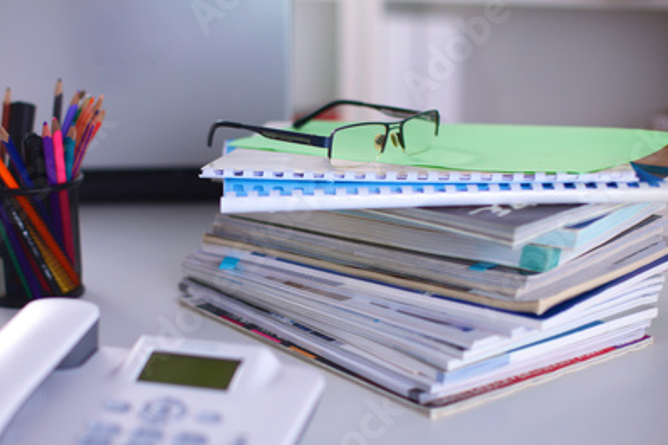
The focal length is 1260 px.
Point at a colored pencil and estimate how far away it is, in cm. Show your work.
Pixel: (29, 170)
Opposite edges: (9, 88), (47, 294)
Size in pixels = √((47 − 9)² + (294 − 88)²) = 209 px
True size ≈ 16.0 cm
Distance from the camera = focal length × true size ÷ size in pixels = 1260 × 16.0 ÷ 209 = 96.5 cm
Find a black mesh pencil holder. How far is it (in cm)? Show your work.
Pixel: (29, 242)
Opposite edges: (24, 304), (31, 188)
Size in pixels = √((31 − 24)² + (304 − 188)²) = 116 px
True size ≈ 8.9 cm
Distance from the camera = focal length × true size ÷ size in pixels = 1260 × 8.9 ÷ 116 = 96.7 cm
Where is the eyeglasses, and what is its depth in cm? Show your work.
Pixel: (356, 135)
Opposite edges: (207, 138), (437, 133)
Size in pixels = √((437 − 207)² + (138 − 133)²) = 230 px
True size ≈ 16.6 cm
Distance from the camera = focal length × true size ÷ size in pixels = 1260 × 16.6 ÷ 230 = 90.9 cm
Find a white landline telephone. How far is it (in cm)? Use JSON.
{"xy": [118, 424], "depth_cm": 70.5}
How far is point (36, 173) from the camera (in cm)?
95.7
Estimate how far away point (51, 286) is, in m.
0.979
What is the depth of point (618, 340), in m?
0.903
